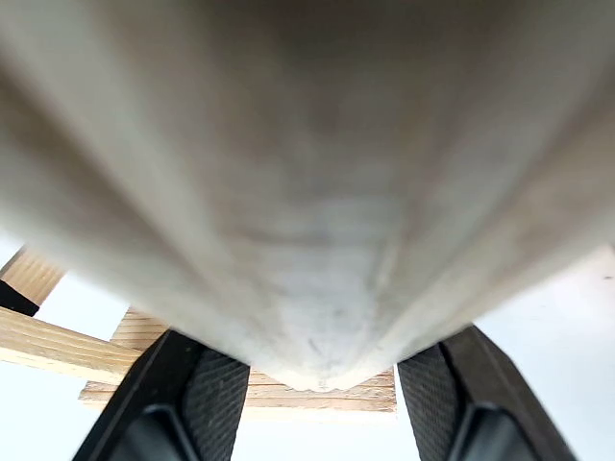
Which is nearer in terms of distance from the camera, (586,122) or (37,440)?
(586,122)

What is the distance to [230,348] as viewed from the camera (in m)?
0.068

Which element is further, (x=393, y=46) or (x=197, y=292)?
(x=197, y=292)

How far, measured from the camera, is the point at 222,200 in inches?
1.77

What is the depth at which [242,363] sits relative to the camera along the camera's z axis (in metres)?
0.078

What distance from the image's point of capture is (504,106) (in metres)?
0.039

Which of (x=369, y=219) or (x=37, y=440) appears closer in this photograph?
(x=369, y=219)

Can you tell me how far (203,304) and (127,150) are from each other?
3.1 cm

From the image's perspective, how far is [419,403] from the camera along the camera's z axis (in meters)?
0.075

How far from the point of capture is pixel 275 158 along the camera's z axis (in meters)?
0.042

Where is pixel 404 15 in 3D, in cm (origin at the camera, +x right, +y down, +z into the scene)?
(1.0, -2.7, 3.4)

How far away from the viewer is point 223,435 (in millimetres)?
71

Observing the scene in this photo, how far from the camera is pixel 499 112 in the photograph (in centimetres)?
4.0

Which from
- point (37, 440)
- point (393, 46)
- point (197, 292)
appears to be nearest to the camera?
point (393, 46)

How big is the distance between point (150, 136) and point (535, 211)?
6.0 centimetres

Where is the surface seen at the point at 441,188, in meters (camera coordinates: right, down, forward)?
(0.019, -0.009, 0.044)

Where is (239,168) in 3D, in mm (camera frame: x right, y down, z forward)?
(-11, -12, 42)

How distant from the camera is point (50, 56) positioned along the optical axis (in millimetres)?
37

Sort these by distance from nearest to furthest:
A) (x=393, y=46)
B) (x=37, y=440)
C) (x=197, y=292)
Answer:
(x=393, y=46) → (x=197, y=292) → (x=37, y=440)

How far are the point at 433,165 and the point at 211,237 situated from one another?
3.7cm

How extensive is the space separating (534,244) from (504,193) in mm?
14

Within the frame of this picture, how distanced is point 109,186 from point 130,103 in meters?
0.013

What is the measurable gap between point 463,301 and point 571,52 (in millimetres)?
43
